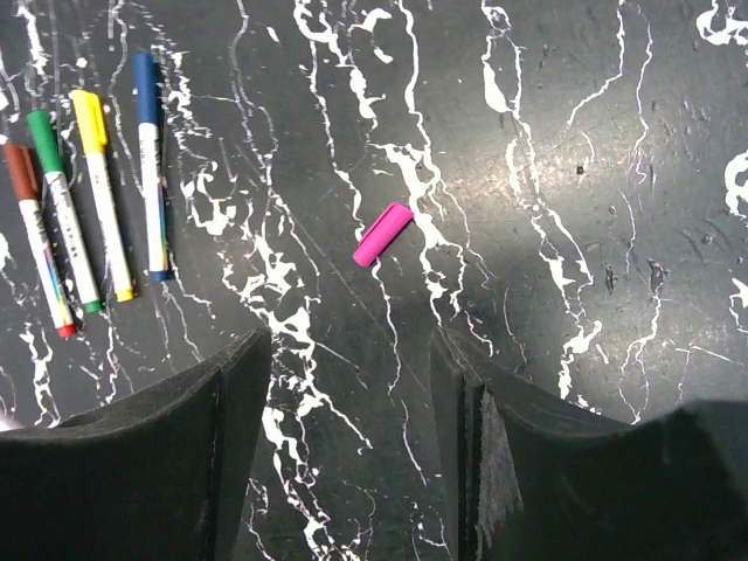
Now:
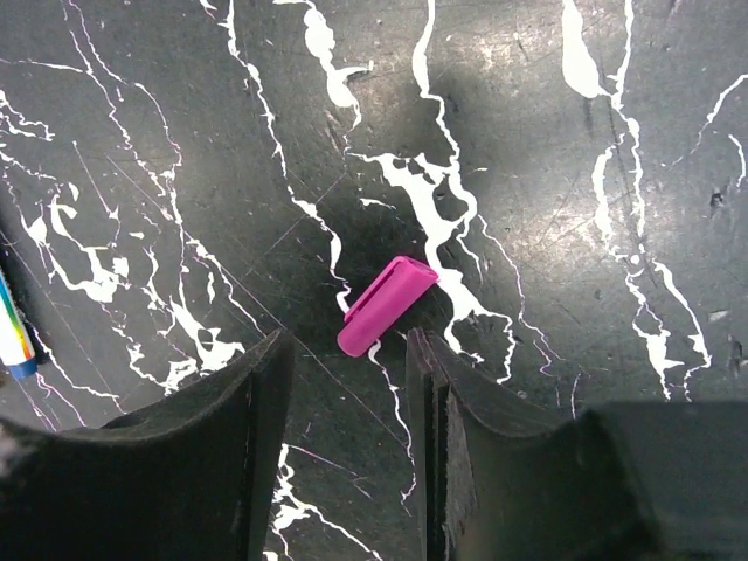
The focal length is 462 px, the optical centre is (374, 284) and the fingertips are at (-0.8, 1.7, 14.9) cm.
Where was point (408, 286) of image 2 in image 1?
[398, 219]
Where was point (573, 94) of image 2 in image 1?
[492, 110]
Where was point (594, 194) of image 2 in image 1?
[507, 167]
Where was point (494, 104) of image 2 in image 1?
[449, 116]
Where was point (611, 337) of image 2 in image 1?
[526, 261]
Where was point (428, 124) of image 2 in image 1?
[412, 127]
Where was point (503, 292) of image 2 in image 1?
[456, 229]
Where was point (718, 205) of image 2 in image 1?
[581, 173]
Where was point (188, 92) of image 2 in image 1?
[286, 111]
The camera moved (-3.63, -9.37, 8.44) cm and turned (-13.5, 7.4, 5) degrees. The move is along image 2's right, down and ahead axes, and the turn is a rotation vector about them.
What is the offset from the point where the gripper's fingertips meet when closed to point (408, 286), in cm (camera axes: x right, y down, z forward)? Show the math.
Same point in image 1: (398, 219)
Lens distortion: small
Without the rotation = (398, 219) rotated by (13.5, -7.4, -5) degrees = (326, 102)
Disparity in y = 102 - 286 = -184 px
Pixels from centre = 102 - 284 = -182 px
Depth = (focal length · move down - pixels from centre · move ahead) / disparity = (462 · (-9.37) - (-182) · 8.44) / (-184) = (-4328.94 - (-1536.08)) / (-184) = -2792.86 / (-184) = 15.2 cm
Right of the camera = (x - centre x) · depth / focal length = (408 - 374) · 15.2 / 462 = 1.1 cm
Down from the camera = (y - centre y) · depth / focal length = (286 - 284) · 15.2 / 462 = 0.1 cm
Offset = (right, down, depth) - fingertips = (1.1, 0.1, 15.2) - (-0.8, 1.7, 14.9) = (1.9, -1.6, 0.3) cm
Between the fingers? maybe
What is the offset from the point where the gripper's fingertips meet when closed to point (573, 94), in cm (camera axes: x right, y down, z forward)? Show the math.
Same point in image 1: (492, 110)
Lens distortion: small
Without the rotation = (492, 110) rotated by (13.5, -7.4, -5) degrees = (419, -31)
Disparity in x = 419 - 573 = -154 px
Pixels from centre = 419 - 374 = 45 px
Depth = (focal length · move right - pixels from centre · move ahead) / disparity = (462 · (-3.63) - 45 · 8.44) / (-154) = (-1677.06 - 379.8) / (-154) = -2056.86 / (-154) = 13.4 cm
Right of the camera = (x - centre x) · depth / focal length = (573 - 374) · 13.4 / 462 = 5.8 cm
Down from the camera = (y - centre y) · depth / focal length = (94 - 284) · 13.4 / 462 = -5.5 cm
Offset = (right, down, depth) - fingertips = (5.8, -5.5, 13.4) - (-0.8, 1.7, 14.9) = (6.6, -7.2, -1.5) cm
Between the fingers? no
